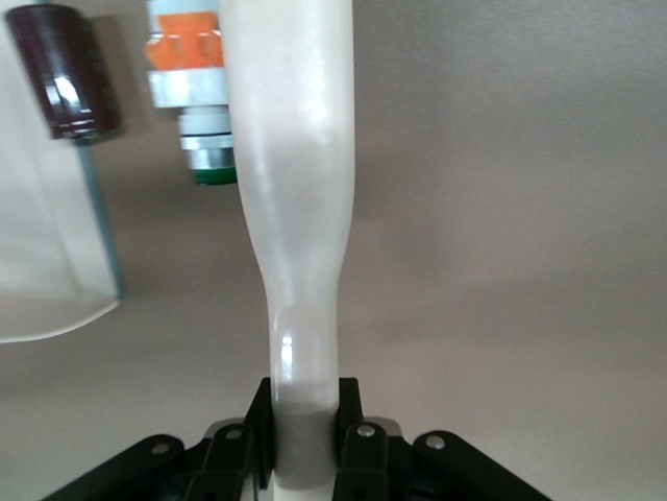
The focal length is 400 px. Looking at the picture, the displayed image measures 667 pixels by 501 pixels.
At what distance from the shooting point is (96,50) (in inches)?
6.85

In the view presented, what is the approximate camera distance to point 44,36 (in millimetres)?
156

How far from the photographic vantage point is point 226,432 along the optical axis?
11.7 centimetres

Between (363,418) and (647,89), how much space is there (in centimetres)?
17.3

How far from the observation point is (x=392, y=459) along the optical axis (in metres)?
0.11

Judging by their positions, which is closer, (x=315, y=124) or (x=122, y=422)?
(x=315, y=124)

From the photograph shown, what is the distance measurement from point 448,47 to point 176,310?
0.19m

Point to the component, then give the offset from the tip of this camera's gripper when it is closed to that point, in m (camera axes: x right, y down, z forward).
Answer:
[188,74], offset (-0.041, -0.122, -0.022)

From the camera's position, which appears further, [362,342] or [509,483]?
[362,342]

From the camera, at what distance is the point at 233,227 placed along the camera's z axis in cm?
20.3

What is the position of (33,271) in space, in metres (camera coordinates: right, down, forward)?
(-0.167, 0.011, 0.220)

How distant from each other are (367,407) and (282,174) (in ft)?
0.55

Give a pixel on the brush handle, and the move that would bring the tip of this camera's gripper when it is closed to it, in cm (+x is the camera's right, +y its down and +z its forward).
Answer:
[296,209], offset (-0.1, -7.2, -4.4)

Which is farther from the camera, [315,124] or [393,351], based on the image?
[393,351]

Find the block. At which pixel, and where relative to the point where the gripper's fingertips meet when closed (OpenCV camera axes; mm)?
[64,72], offset (-100, -133, -1)

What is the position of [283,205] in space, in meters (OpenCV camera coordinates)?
(-0.015, -0.014, 0.119)

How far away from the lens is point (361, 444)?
0.361 feet

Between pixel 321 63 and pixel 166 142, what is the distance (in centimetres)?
11.2

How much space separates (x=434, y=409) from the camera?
0.756 ft

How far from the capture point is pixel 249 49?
10.8cm
